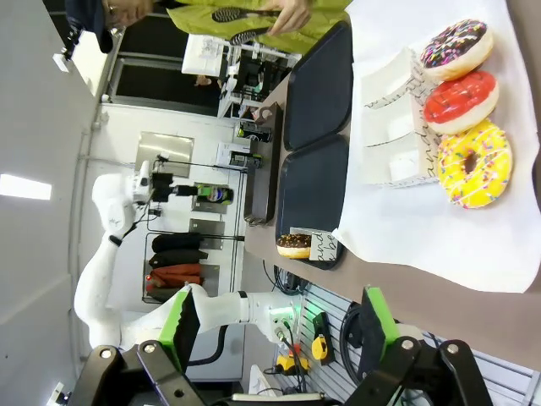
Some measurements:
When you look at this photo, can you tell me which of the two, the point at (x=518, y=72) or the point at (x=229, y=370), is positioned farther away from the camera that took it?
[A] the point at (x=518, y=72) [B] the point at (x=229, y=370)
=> [B] the point at (x=229, y=370)
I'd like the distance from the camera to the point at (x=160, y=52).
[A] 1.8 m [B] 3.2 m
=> [B] 3.2 m
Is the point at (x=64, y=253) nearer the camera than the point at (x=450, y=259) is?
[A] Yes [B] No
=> [B] No
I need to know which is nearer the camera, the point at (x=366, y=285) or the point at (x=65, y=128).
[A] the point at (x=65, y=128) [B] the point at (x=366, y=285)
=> [B] the point at (x=366, y=285)
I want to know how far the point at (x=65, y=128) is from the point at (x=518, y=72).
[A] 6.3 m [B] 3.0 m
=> [B] 3.0 m
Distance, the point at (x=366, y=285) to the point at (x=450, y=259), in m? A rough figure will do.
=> 0.2 m.
